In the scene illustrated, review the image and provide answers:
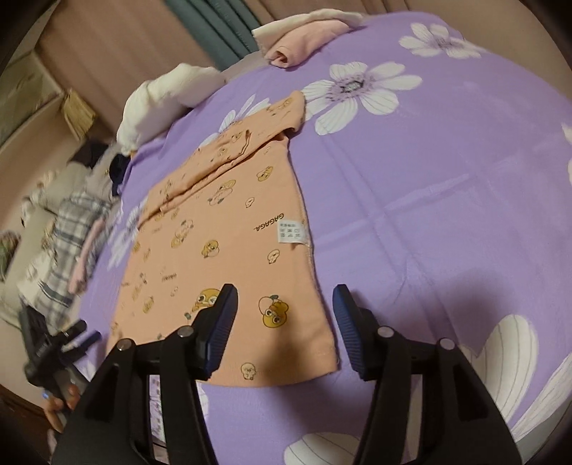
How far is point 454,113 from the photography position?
16.1cm

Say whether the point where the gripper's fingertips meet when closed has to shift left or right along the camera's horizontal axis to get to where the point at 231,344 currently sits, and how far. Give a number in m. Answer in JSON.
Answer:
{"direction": "left", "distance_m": 0.044}

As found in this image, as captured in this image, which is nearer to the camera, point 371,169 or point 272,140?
point 371,169

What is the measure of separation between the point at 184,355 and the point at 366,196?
0.162 metres

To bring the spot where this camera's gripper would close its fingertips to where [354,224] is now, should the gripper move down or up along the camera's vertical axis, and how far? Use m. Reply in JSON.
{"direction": "up", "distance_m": 0.043}

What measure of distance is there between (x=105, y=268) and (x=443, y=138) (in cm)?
74.6

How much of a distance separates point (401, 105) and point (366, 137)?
80mm

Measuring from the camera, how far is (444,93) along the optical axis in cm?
18.4

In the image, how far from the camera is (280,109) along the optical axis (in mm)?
353

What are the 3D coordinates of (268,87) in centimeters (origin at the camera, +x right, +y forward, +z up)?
(-4.4, 45.1, 35.9)

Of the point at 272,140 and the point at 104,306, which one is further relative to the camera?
the point at 104,306

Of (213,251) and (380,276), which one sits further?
(213,251)

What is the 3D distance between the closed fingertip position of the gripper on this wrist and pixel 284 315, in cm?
2.5

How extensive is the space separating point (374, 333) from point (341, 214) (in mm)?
110

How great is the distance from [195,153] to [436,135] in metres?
0.490

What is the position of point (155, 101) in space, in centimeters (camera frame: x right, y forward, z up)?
(-40.6, 49.7, 41.0)

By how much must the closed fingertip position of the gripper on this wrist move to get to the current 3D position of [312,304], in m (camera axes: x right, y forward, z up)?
(0.016, 0.009, -0.010)

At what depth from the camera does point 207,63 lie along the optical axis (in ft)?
3.330

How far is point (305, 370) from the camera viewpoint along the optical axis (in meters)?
0.114

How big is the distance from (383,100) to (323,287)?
0.253 m

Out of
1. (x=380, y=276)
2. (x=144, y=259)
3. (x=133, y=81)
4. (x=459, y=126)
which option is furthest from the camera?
(x=133, y=81)

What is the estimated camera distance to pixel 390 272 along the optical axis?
0.125m

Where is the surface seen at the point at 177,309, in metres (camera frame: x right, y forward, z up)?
(-0.115, 0.201, -0.079)

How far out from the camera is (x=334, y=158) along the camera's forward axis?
8.40 inches

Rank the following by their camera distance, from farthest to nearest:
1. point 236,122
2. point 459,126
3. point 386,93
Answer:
point 236,122
point 386,93
point 459,126

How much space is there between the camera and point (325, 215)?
178 millimetres

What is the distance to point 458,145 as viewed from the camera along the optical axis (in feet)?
0.466
